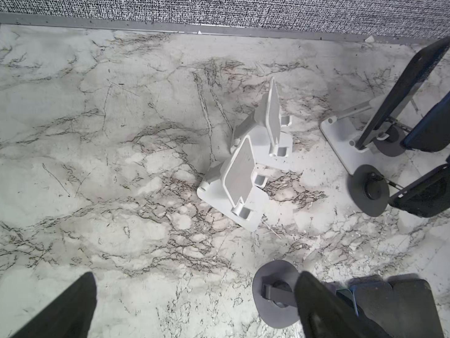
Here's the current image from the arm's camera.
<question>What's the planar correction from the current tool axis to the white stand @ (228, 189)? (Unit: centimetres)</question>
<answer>right: 4.0, down: 3.8</answer>
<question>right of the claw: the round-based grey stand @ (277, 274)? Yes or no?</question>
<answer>yes</answer>
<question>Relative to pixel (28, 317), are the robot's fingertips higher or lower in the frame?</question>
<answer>higher</answer>
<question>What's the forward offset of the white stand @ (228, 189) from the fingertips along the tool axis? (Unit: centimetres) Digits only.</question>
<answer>13.4</answer>
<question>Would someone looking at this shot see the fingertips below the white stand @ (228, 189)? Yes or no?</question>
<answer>yes</answer>
